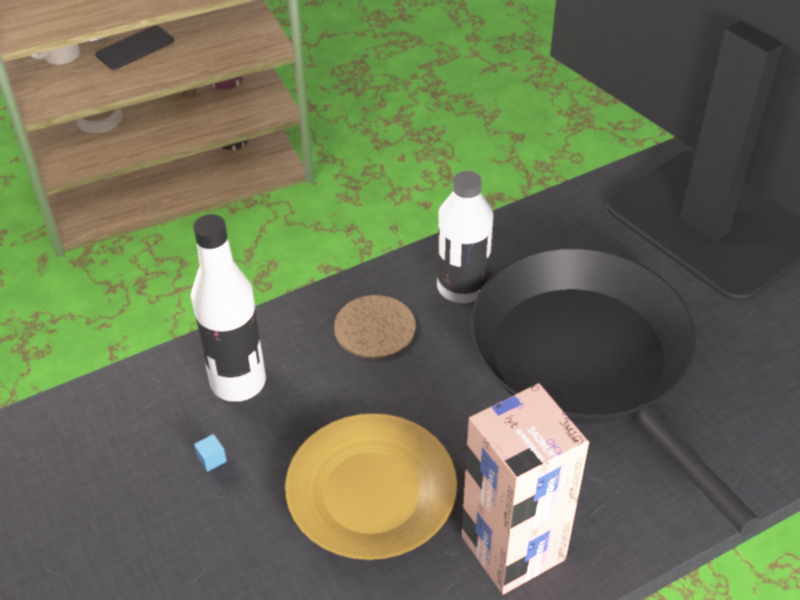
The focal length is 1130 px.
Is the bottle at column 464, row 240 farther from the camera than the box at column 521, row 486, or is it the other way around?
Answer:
the bottle
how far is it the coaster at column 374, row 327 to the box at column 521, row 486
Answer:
1.3 feet
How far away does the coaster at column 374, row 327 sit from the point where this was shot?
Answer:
4.2 feet
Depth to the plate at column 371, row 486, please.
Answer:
3.7 feet
